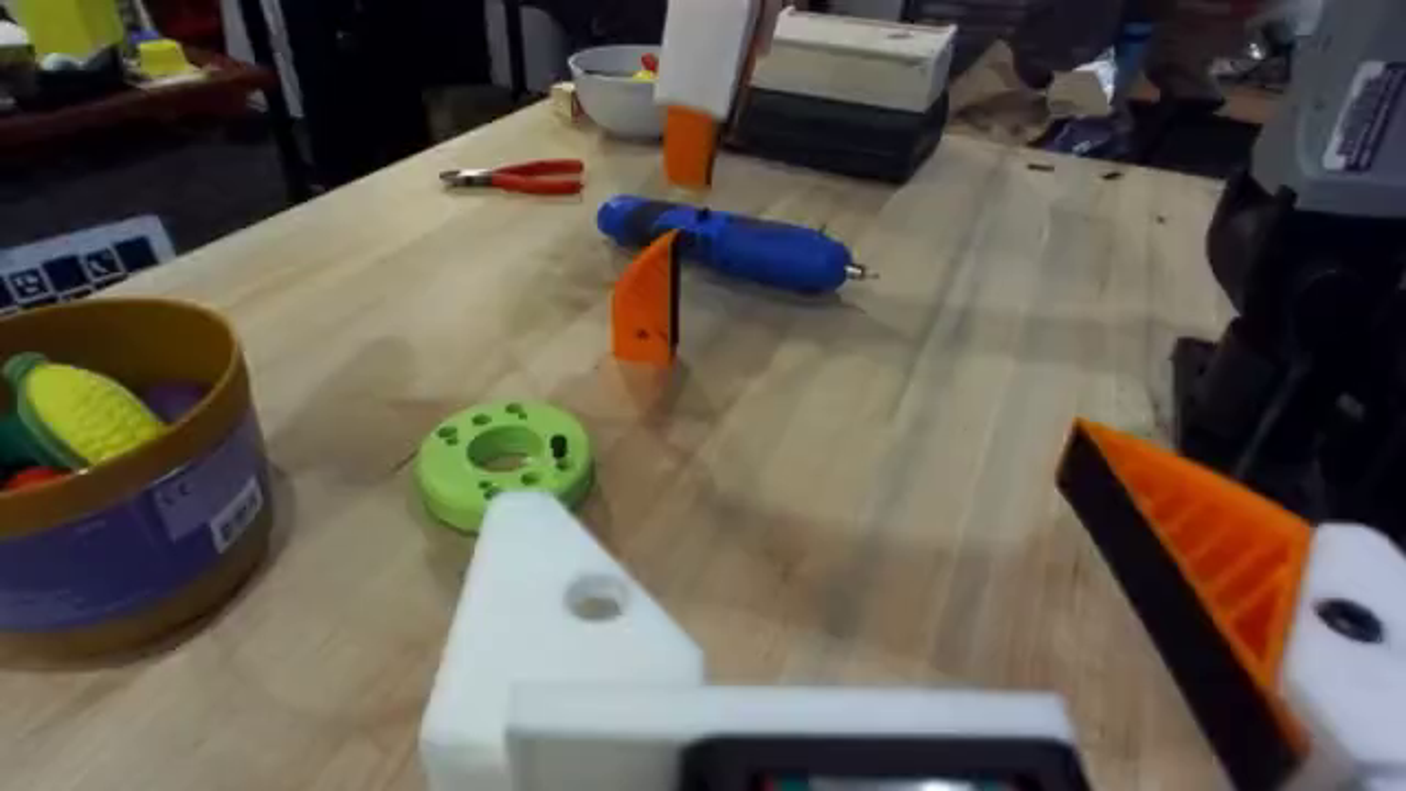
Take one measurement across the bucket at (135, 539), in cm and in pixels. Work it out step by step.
True size ≈ 15.7 cm
Edges: (136, 299), (136, 647)
Size in pixels = 647 - 299 = 348 px
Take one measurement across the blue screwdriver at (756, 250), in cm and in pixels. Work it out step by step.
True size ≈ 21.6 cm
Edges: (599, 219), (866, 272)
Size in pixels = sqrt((866 - 599)^2 + (272 - 219)^2) = 272 px
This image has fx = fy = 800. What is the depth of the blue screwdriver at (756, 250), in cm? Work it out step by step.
Distance from the camera = focal length * true size / size in pixels = 800 * 21.6 / 272 = 63.5 cm
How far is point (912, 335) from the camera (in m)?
0.560
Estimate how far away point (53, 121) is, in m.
1.208
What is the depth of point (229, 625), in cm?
34.4
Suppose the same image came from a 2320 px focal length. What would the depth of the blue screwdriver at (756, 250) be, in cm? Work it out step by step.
Distance from the camera = focal length * true size / size in pixels = 2320 * 21.6 / 272 = 184.2 cm
